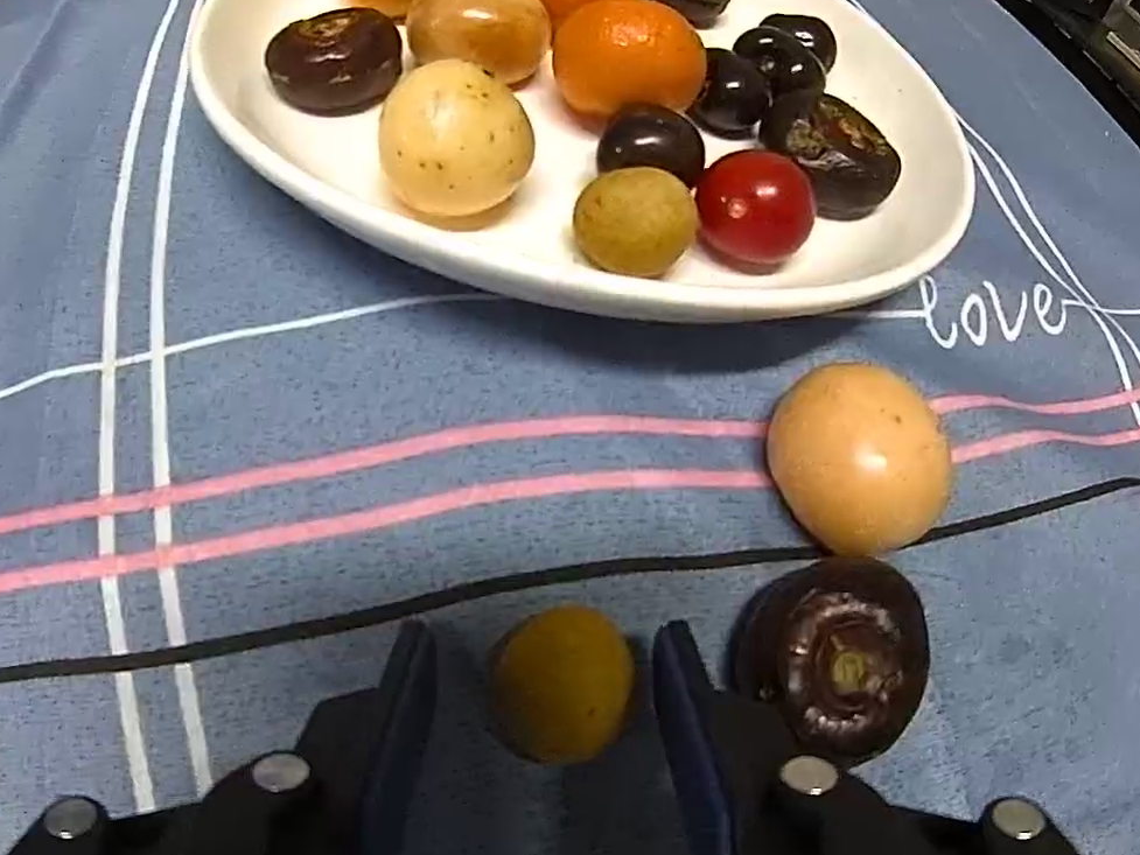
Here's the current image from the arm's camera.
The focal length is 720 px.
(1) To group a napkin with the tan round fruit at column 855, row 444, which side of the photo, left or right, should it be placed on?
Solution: Right.
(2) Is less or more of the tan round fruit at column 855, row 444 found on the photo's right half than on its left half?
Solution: More.
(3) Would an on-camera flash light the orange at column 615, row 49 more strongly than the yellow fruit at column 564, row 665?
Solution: No.
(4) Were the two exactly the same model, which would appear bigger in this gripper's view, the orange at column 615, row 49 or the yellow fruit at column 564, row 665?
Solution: The yellow fruit.
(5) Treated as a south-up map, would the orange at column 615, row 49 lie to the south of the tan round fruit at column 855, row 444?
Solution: Yes.
